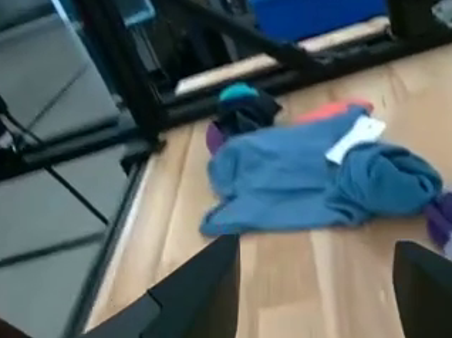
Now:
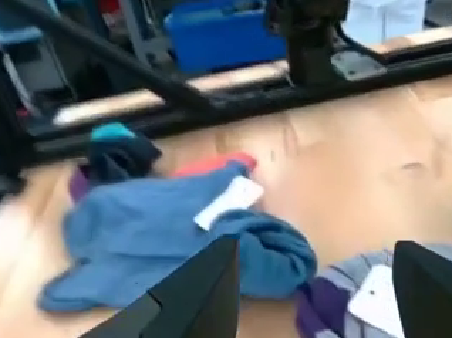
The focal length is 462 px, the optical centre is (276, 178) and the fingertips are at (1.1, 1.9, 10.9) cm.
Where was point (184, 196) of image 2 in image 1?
[311, 138]
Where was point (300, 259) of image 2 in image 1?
[427, 178]
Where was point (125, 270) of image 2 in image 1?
[269, 201]
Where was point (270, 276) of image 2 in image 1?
[402, 193]
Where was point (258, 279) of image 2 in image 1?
[392, 196]
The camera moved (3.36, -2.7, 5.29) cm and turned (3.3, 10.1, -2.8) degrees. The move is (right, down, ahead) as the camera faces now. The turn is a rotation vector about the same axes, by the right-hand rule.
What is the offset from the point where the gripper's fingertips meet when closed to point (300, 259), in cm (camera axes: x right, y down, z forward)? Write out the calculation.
In image 1: (427, 178)
Lens distortion: small
Corrected for the turn = (427, 178) rotated by (-3.3, -10.1, 2.8) degrees = (340, 209)
Parallax in y = 209 - 259 = -50 px
Pixels from centre = 209 - 178 = 31 px
Depth = (focal length * move down - pixels from centre * move ahead) / parallax = (462 * (-2.7) - 31 * 5.29) / (-50) = (-1247.4 - 163.99) / (-50) = -1411.39 / (-50) = 28.2 cm
Right of the camera = (x - centre x) * depth / focal length = (300 - 276) * 28.2 / 462 = 1.5 cm
Down from the camera = (y - centre y) * depth / focal length = (259 - 178) * 28.2 / 462 = 4.9 cm
From the fingertips = (right, down, depth) - fingertips = (1.5, 4.9, 28.2) - (1.1, 1.9, 10.9) = (0.4, 3.0, 17.3) cm
Between the fingers? no
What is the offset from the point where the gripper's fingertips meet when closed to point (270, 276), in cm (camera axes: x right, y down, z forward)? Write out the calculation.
In image 1: (402, 193)
Lens distortion: small
Corrected for the turn = (402, 193) rotated by (-3.3, -10.1, 2.8) degrees = (317, 223)
Parallax in y = 223 - 276 = -53 px
Pixels from centre = 223 - 178 = 45 px
Depth = (focal length * move down - pixels from centre * move ahead) / parallax = (462 * (-2.7) - 45 * 5.29) / (-53) = (-1247.4 - 238.05) / (-53) = -1485.45 / (-53) = 28.0 cm
Right of the camera = (x - centre x) * depth / focal length = (270 - 276) * 28.0 / 462 = -0.4 cm
Down from the camera = (y - centre y) * depth / focal length = (276 - 178) * 28.0 / 462 = 5.9 cm
From the fingertips = (right, down, depth) - fingertips = (-0.4, 5.9, 28.0) - (1.1, 1.9, 10.9) = (-1.5, 4.0, 17.1) cm
Between the fingers? no
